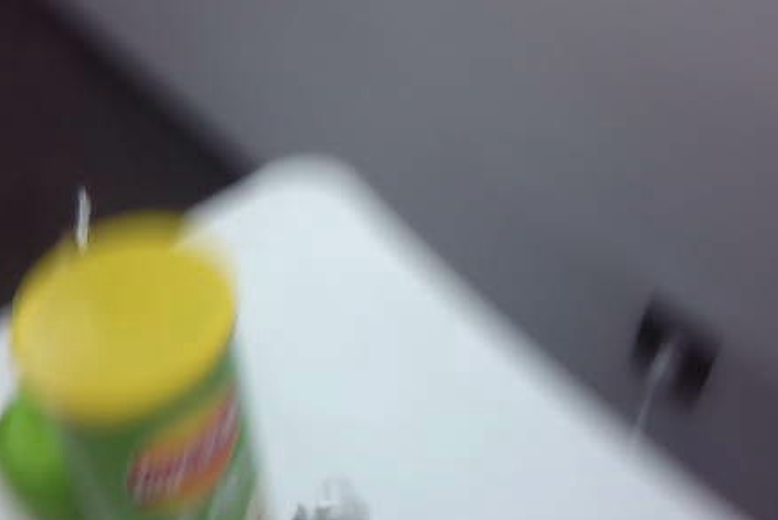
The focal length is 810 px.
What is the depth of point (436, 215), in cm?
119.1
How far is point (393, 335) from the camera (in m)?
0.52
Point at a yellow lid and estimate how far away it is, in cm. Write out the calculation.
Position in the image: (122, 318)
Endpoints: (22, 374), (218, 265)
Size in pixels = sqrt((218 - 22)^2 + (374 - 265)^2) = 224 px
Actual size ≈ 6.9 cm
Depth = focal length * actual size / size in pixels = 810 * 6.9 / 224 = 25.0 cm
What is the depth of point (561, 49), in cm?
86.4
